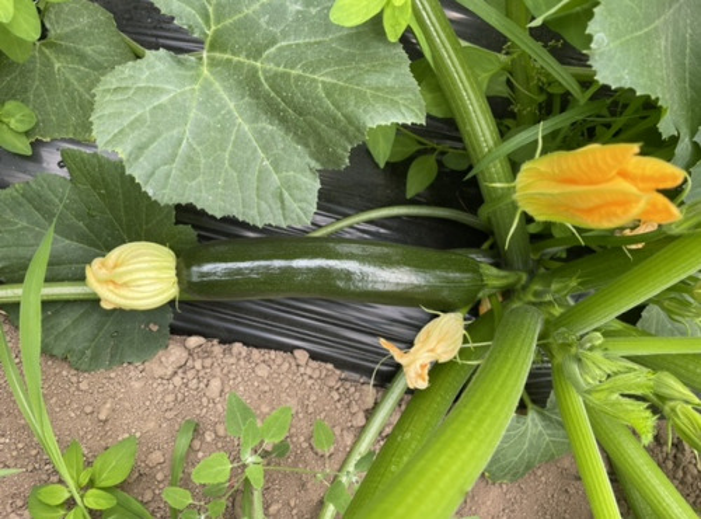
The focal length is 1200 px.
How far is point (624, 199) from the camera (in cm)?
60.5
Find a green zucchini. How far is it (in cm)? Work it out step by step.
Pixel: (338, 274)
Endpoints: (178, 265), (523, 279)
Apparent span = √((523 - 178)² + (279 - 265)²) = 345 px
Actual span ≈ 22.9 cm
Distance from the camera = focal length · actual span / apparent span = 1200 · 22.9 / 345 = 79.7 cm
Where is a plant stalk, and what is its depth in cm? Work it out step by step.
Pixel: (422, 414)
Endpoints: (349, 515), (492, 313)
Apparent span = √((492 - 349)² + (515 - 313)²) = 247 px
Actual span ≈ 16.2 cm
Distance from the camera = focal length · actual span / apparent span = 1200 · 16.2 / 247 = 78.7 cm
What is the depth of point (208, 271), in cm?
79.6
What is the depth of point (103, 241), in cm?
84.9
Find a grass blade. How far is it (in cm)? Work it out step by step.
Pixel: (34, 324)
Endpoints: (39, 428), (52, 225)
Apparent span = √((52 - 39)² + (428 - 225)²) = 203 px
Actual span ≈ 12.5 cm
Distance from the camera = focal length · actual span / apparent span = 1200 · 12.5 / 203 = 73.9 cm
